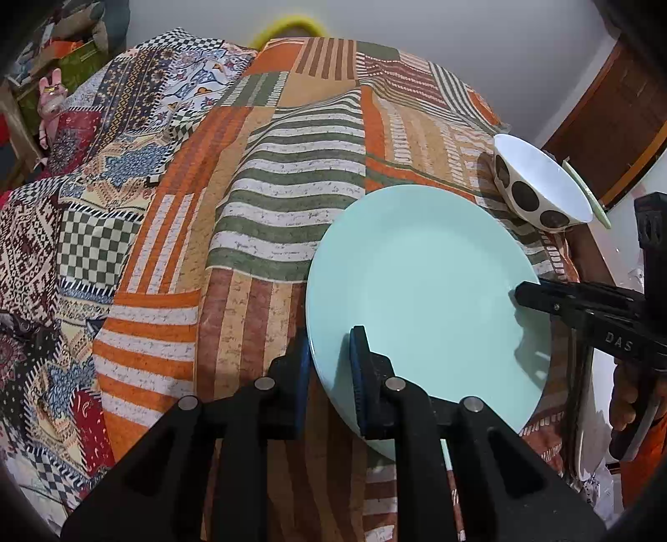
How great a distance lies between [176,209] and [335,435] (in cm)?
22.9

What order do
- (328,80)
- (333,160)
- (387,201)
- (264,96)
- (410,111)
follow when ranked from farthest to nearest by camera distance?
(328,80) → (264,96) → (410,111) → (333,160) → (387,201)

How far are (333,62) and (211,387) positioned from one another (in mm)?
571

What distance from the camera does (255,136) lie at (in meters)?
0.231

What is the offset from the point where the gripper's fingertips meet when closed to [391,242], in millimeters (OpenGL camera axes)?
(33, 51, -15)

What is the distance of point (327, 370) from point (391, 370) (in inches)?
1.16

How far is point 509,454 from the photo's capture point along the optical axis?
0.043m

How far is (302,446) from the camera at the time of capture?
0.101m

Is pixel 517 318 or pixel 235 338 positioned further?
pixel 517 318

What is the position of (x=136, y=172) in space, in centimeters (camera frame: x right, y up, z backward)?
(-30.5, 14.8, -28.5)

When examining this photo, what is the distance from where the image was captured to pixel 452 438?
0.061 m

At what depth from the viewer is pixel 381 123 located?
226mm

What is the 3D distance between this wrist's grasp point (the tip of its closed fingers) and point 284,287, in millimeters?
40

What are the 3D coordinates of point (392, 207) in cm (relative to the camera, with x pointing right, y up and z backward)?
(3.4, 3.7, -14.8)

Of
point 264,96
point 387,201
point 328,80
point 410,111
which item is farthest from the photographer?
point 328,80

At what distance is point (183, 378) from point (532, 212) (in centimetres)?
31.3

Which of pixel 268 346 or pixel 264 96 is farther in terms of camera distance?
pixel 264 96

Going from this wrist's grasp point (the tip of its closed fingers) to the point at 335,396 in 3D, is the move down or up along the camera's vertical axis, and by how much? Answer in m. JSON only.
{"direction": "down", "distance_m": 0.020}

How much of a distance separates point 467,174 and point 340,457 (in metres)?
0.266

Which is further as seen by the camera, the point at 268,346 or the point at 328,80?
the point at 328,80

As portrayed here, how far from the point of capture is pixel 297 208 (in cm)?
16.7

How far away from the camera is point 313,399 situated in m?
0.115

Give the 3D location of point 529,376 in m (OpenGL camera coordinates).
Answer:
(0.132, -0.073, -0.126)

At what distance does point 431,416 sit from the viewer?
0.061 m

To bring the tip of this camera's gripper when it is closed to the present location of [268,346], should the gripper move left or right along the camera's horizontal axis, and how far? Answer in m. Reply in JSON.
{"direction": "left", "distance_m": 0.034}

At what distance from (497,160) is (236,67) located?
1.784ft

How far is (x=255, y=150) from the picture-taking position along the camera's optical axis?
19.2cm
